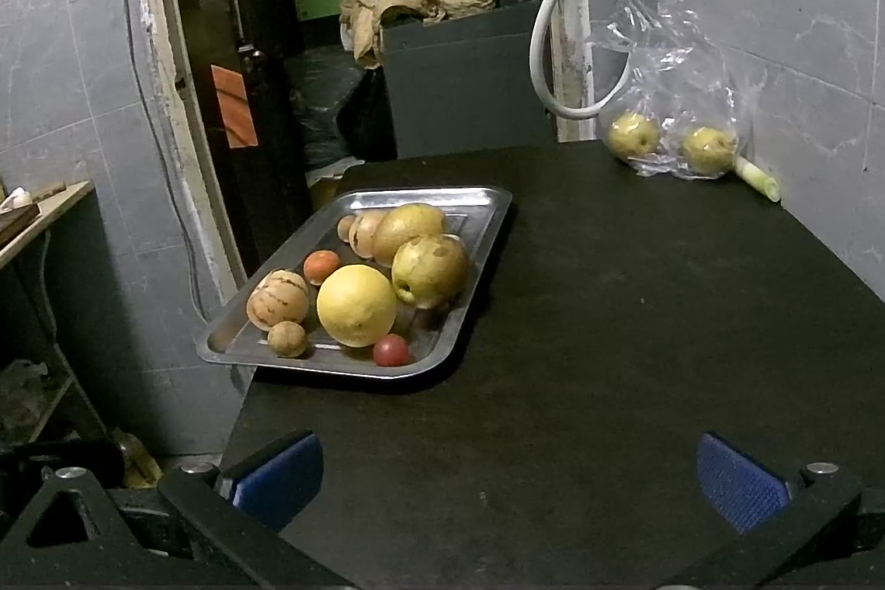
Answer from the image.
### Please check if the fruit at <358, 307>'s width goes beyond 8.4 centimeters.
nope

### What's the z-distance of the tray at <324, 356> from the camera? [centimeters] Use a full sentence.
The tray at <324, 356> appears at a camera distance of 39.6 centimeters.

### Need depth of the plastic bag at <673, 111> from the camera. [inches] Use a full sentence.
The plastic bag at <673, 111> appears at a camera distance of 24.0 inches.

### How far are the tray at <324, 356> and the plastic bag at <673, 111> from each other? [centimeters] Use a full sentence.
The distance of the tray at <324, 356> from the plastic bag at <673, 111> is about 45.3 centimeters.

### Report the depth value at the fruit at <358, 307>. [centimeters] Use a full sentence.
From where the picture was taken, the fruit at <358, 307> is about 37.4 centimeters away.

